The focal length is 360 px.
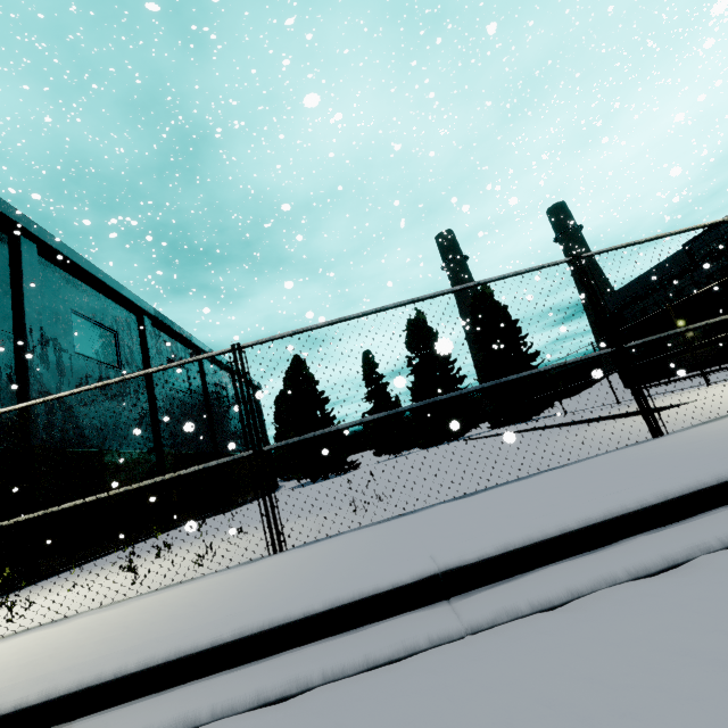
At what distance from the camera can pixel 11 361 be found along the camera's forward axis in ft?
50.4

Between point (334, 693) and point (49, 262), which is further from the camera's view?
point (49, 262)

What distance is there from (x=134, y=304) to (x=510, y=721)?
29340mm

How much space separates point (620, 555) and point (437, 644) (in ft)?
4.43

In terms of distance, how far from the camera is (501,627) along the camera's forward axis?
7.02 feet

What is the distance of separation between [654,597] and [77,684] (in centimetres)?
360

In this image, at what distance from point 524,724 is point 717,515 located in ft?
7.27

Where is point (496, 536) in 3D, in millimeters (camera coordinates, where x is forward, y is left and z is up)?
(2820, -1027, -1335)

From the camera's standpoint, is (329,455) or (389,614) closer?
(389,614)

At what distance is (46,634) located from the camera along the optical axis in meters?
4.10

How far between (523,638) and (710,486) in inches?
78.4

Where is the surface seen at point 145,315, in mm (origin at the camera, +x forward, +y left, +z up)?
(26906, 16186, 3573)

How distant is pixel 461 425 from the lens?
3319 centimetres

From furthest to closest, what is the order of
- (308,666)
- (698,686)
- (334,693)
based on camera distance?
(308,666), (334,693), (698,686)

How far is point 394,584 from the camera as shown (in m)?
2.56

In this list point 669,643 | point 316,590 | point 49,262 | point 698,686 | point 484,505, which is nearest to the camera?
point 698,686

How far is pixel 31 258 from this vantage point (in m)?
17.3

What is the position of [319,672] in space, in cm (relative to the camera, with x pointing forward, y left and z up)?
(210, 26, -178)

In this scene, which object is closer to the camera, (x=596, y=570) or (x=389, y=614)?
(x=596, y=570)

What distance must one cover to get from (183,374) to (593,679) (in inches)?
1386

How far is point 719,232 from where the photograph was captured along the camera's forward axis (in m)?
28.4

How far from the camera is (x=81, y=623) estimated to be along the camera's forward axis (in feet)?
13.5

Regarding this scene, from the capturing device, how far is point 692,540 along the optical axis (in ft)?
7.61
